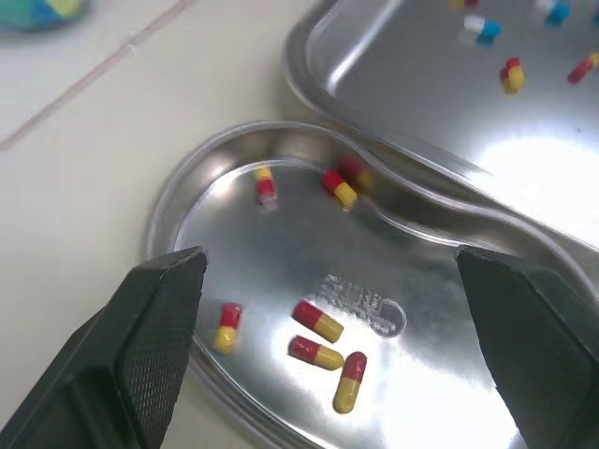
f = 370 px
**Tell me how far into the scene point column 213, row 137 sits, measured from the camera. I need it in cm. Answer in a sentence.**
Measured from the camera, point column 213, row 137 is 15.6 cm away.

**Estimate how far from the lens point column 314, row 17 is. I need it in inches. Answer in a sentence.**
Seen from the camera, point column 314, row 17 lies at a depth of 7.6 in.

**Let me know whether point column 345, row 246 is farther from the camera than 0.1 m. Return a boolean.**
True

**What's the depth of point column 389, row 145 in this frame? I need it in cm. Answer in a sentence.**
In this image, the depth of point column 389, row 145 is roughly 15.9 cm.

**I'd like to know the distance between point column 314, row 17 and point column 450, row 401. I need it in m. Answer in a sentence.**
The distance from point column 314, row 17 to point column 450, row 401 is 0.191 m.

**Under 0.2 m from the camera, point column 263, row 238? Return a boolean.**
True

